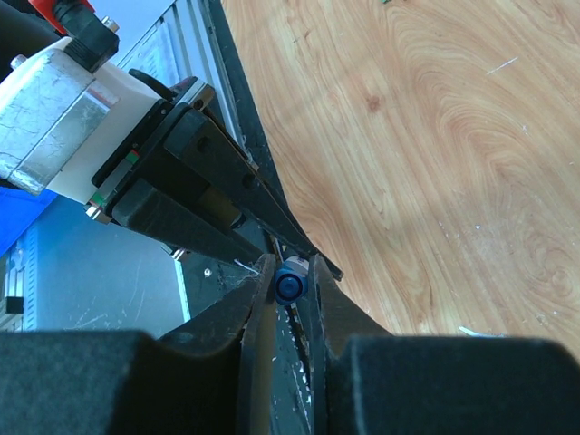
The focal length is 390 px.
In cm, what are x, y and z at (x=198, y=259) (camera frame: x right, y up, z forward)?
(-9.8, -4.5, 42.7)

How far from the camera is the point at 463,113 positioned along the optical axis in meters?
0.29

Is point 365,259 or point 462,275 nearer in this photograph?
point 462,275

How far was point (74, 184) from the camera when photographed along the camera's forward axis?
16.9cm

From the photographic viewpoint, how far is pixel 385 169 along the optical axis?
320 mm

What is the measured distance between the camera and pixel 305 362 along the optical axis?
1.074ft

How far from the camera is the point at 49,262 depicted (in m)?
0.65

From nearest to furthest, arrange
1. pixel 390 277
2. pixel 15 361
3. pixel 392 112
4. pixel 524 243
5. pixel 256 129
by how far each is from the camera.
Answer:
pixel 15 361 < pixel 524 243 < pixel 390 277 < pixel 392 112 < pixel 256 129

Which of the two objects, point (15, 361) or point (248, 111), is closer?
point (15, 361)

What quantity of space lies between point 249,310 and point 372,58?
0.32m

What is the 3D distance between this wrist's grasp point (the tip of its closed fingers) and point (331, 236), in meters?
0.19

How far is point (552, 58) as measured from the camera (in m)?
0.26

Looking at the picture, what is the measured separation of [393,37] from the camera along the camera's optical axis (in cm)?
34.4

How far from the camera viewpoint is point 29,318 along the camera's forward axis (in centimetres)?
64.7

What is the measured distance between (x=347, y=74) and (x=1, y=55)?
271 millimetres

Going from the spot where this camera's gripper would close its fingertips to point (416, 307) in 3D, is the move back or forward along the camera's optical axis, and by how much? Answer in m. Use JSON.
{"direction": "forward", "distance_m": 0.130}

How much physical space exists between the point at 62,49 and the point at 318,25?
33.4 cm

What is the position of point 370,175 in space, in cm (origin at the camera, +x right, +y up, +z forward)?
(6.8, 3.6, 32.7)

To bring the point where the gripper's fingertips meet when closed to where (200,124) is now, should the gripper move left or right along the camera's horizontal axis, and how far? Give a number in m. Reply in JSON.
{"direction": "left", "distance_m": 0.040}

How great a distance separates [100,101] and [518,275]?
0.25 m

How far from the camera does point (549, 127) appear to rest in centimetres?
25.1

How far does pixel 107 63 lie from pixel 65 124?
47 mm

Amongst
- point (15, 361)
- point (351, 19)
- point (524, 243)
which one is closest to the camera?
point (15, 361)

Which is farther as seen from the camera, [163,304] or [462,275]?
[163,304]

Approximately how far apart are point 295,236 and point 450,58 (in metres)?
0.21

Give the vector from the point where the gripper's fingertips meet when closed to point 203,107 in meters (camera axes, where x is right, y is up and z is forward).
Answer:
(-0.042, 0.070, 0.035)

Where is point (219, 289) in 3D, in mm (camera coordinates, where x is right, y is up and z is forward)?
(-70, -72, 397)
